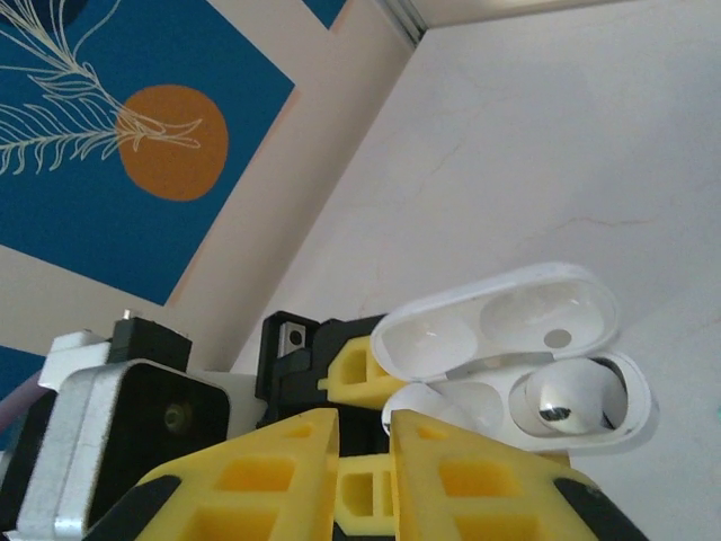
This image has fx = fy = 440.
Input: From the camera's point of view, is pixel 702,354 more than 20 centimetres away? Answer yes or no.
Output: Yes.
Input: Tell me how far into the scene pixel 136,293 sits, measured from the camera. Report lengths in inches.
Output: The depth is 25.9 inches.
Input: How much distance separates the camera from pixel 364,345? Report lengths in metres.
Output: I'd say 0.138 metres.
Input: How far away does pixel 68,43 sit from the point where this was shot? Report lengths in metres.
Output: 0.525 metres, roughly.
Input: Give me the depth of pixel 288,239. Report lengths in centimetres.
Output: Its depth is about 79.9 centimetres.
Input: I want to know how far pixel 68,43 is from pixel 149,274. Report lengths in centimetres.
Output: Straight line: 31.2 centimetres.
